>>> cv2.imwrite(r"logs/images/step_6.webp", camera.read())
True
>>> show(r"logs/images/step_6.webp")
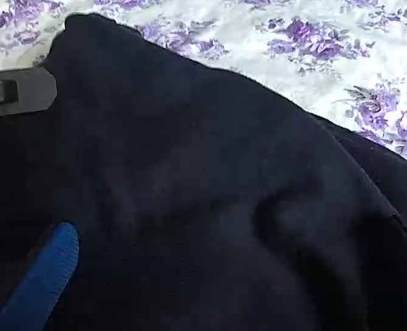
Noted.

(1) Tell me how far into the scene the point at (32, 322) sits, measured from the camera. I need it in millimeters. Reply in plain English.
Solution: The distance from the camera to the point at (32, 322) comes out to 80 mm.
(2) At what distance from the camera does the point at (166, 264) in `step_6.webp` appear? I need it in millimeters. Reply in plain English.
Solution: The point at (166, 264) in `step_6.webp` lies at roughly 117 mm from the camera.
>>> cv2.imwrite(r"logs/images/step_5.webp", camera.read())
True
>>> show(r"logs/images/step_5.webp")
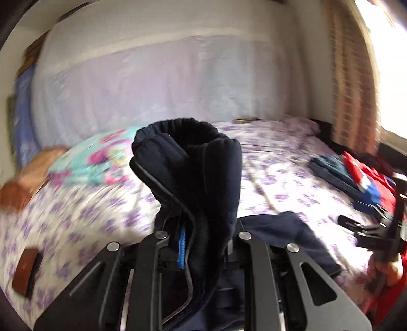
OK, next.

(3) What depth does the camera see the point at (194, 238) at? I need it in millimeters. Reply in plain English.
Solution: From the lens, the point at (194, 238) is about 83 mm away.
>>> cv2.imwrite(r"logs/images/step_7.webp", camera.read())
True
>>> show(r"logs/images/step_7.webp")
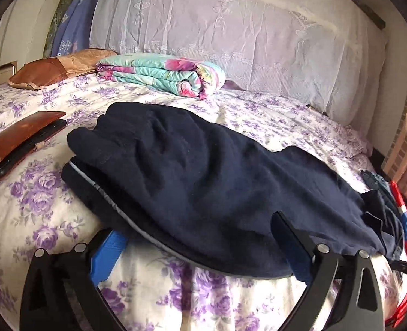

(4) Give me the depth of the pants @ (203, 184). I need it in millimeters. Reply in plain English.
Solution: From where the picture was taken, the pants @ (203, 184) are about 147 mm away.
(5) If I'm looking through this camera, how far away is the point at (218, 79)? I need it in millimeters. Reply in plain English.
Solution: From where the picture was taken, the point at (218, 79) is about 606 mm away.
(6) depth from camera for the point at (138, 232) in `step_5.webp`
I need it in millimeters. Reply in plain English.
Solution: The distance from the camera to the point at (138, 232) in `step_5.webp` is 296 mm.
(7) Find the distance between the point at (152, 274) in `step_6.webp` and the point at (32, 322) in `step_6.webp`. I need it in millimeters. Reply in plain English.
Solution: distance from the point at (152, 274) in `step_6.webp` to the point at (32, 322) in `step_6.webp` is roughly 44 mm
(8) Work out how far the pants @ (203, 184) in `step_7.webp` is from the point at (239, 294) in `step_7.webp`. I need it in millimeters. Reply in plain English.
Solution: The pants @ (203, 184) in `step_7.webp` and the point at (239, 294) in `step_7.webp` sit about 96 mm from each other.
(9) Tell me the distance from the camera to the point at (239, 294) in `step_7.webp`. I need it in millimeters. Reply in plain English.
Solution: The point at (239, 294) in `step_7.webp` has a depth from the camera of 88 mm.
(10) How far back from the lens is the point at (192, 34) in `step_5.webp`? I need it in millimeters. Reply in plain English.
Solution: Seen from the camera, the point at (192, 34) in `step_5.webp` lies at a depth of 647 mm.
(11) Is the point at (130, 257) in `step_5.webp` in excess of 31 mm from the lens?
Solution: Yes
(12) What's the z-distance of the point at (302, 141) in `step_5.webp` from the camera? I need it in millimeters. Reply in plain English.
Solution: The point at (302, 141) in `step_5.webp` sits 735 mm from the camera.
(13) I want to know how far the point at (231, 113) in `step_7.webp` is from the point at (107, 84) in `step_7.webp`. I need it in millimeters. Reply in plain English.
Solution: The point at (231, 113) in `step_7.webp` and the point at (107, 84) in `step_7.webp` sit about 376 mm from each other.
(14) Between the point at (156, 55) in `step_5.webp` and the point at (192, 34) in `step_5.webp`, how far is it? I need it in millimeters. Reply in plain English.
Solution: The straight-line distance between the point at (192, 34) in `step_5.webp` and the point at (156, 55) in `step_5.webp` is 238 mm.
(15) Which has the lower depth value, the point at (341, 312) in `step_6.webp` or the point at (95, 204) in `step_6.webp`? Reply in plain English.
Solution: Comparing the point at (341, 312) in `step_6.webp` and the point at (95, 204) in `step_6.webp`, the smaller distance from the camera belongs to the point at (341, 312) in `step_6.webp`.
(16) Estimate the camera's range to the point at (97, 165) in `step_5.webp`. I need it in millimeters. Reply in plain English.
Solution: The point at (97, 165) in `step_5.webp` appears at a camera distance of 459 mm.
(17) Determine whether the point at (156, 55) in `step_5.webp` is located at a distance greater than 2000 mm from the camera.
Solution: No
